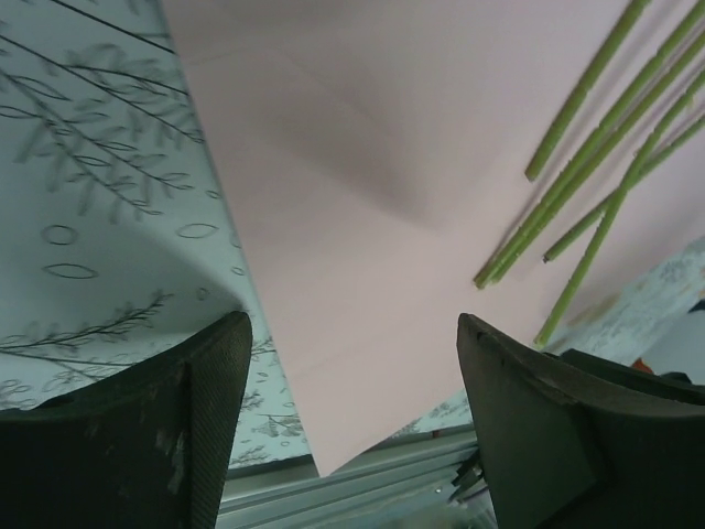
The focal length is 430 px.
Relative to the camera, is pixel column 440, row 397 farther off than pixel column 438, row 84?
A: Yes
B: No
A
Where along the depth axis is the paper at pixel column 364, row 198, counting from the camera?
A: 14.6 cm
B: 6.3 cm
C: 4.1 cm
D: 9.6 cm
A
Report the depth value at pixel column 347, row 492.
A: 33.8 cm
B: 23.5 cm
A
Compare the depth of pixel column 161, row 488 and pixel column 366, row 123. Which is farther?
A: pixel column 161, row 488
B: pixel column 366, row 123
B
